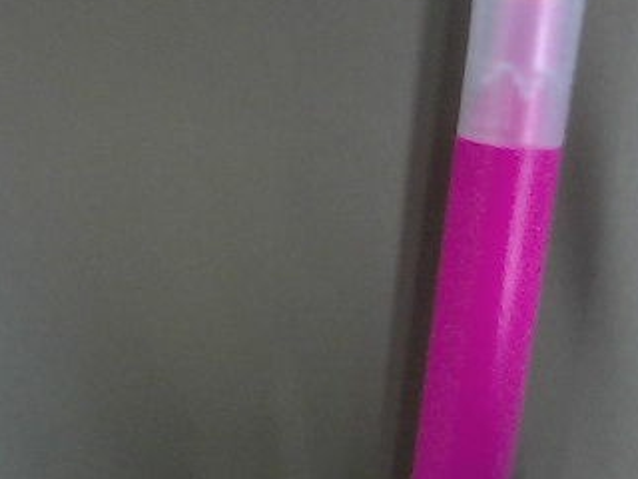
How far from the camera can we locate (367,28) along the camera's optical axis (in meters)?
0.14

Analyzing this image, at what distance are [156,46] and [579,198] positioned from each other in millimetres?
70

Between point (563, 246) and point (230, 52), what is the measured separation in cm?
6.1

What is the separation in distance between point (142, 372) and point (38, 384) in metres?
0.02

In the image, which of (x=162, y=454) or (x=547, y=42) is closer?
(x=547, y=42)

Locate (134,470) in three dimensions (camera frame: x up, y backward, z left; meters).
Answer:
(-0.040, -0.161, 0.032)

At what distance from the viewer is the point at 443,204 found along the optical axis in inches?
5.77

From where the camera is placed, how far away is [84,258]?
15.2cm

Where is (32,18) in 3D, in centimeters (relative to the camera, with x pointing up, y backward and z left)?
(3.4, -14.4, 4.4)

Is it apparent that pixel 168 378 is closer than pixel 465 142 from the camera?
No

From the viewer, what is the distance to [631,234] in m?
0.15

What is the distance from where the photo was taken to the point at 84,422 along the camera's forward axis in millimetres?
159

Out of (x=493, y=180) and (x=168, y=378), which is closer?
(x=493, y=180)

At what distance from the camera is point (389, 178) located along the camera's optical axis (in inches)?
5.75

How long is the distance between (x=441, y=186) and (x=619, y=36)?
0.114 ft

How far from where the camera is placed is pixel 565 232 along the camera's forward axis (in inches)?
5.76

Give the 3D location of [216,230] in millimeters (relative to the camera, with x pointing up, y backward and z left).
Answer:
(1, -150, 17)

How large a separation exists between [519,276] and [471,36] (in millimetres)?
36

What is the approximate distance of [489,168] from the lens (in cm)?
13.3

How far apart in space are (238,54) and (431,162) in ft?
0.11

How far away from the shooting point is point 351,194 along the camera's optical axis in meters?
0.15
